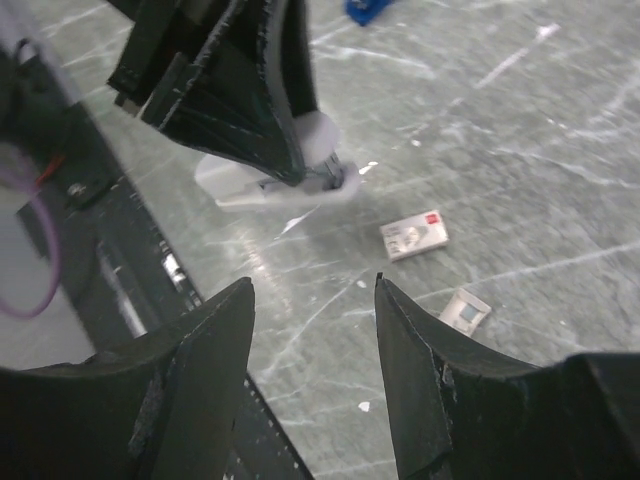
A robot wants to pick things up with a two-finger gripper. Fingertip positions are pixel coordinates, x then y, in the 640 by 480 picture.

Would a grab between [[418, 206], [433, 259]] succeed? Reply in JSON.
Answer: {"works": true}

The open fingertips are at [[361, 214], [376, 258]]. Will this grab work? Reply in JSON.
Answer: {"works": false, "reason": "misses"}

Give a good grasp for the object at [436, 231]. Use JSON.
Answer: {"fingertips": [[403, 210], [423, 264]]}

